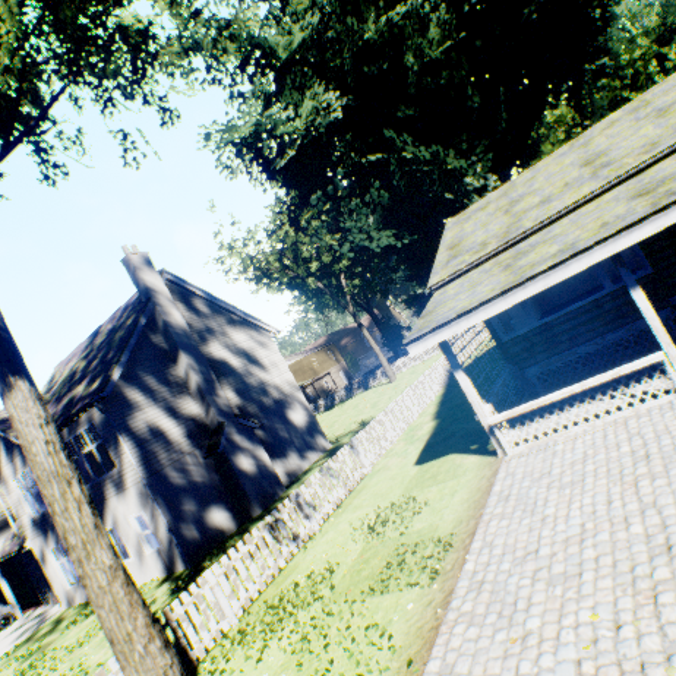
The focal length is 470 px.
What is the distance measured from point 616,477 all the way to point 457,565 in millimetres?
2960

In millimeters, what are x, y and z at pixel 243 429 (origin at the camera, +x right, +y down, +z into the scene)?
(-4094, 3990, 20439)

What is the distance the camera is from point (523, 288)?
948 centimetres

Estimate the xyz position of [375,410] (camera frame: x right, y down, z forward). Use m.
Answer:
(2.38, 4.62, 29.68)

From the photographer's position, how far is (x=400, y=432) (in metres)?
18.7

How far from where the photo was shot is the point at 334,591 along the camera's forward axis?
8.99m

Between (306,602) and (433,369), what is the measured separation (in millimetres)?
16361

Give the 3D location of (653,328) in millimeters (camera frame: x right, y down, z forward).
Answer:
(6169, -180, 9040)

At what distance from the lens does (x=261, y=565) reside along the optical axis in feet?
36.5

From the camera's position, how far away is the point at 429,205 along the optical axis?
41.3 metres

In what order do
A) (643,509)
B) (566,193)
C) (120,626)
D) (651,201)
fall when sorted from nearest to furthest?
(643,509) < (120,626) < (651,201) < (566,193)

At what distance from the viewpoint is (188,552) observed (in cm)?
1674

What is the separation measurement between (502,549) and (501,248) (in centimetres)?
847

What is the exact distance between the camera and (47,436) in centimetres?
818

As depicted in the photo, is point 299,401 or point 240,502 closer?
point 240,502

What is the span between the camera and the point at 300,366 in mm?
69553

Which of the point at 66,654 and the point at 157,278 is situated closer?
the point at 66,654

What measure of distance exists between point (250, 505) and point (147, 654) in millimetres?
11546

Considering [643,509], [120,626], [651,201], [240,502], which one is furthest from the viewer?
[240,502]

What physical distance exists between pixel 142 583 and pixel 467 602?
53.3 feet

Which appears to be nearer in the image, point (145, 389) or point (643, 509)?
point (643, 509)

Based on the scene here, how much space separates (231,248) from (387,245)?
44.4ft

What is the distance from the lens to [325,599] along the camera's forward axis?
29.4ft
